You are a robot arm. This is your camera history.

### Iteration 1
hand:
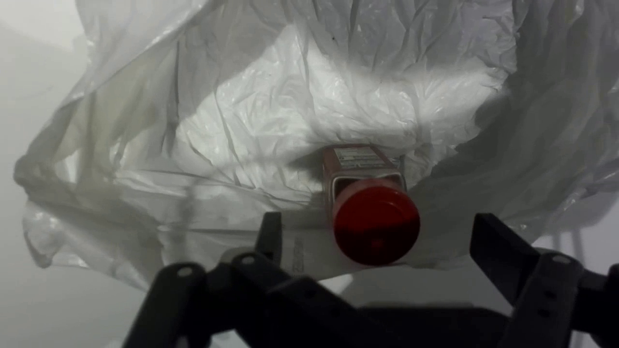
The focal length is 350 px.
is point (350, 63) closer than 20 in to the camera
Yes.
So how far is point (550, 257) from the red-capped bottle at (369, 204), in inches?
About 3.0 in.
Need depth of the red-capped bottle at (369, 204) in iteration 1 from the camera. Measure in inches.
About 6.8 in.

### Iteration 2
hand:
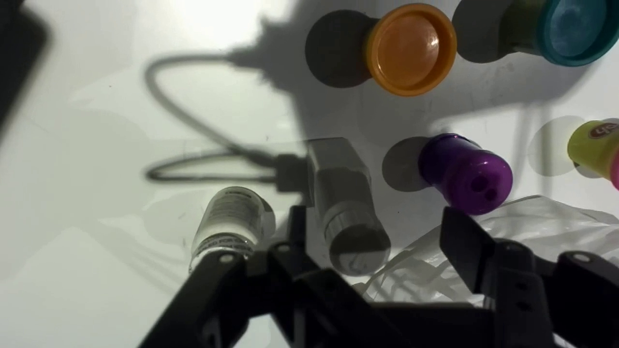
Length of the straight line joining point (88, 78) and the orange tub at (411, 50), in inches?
About 8.5 in.
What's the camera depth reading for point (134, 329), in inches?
About 13.0 in.

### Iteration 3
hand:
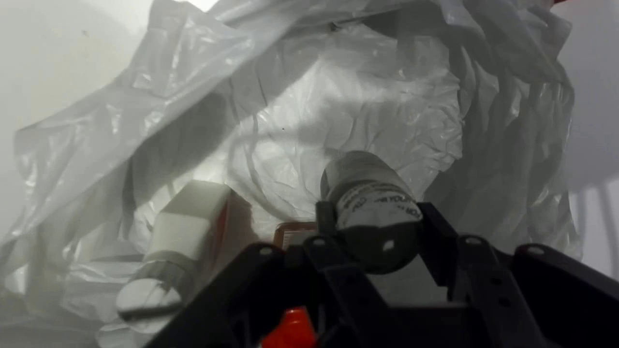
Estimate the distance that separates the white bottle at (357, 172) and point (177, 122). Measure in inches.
About 5.7 in.

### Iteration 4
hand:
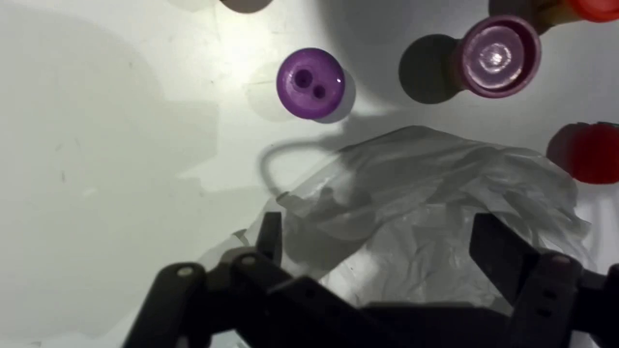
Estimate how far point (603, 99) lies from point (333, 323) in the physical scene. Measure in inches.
About 12.5 in.
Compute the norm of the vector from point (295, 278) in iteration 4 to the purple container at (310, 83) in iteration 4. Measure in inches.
About 6.1 in.
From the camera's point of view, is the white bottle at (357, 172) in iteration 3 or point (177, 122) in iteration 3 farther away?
Point (177, 122) in iteration 3.
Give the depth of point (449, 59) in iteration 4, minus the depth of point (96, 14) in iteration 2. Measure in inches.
1.5 in.
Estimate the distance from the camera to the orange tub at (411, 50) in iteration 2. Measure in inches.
About 8.1 in.
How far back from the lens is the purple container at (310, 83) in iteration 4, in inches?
About 9.0 in.
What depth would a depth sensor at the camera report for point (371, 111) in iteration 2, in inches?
About 10.7 in.
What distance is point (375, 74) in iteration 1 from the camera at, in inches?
About 10.1 in.
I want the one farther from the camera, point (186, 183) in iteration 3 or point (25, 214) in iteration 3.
Point (186, 183) in iteration 3.
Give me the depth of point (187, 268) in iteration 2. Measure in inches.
About 12.2 in.
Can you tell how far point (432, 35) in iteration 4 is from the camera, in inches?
About 10.8 in.
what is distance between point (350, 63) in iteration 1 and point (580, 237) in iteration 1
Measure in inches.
About 10.0 in.
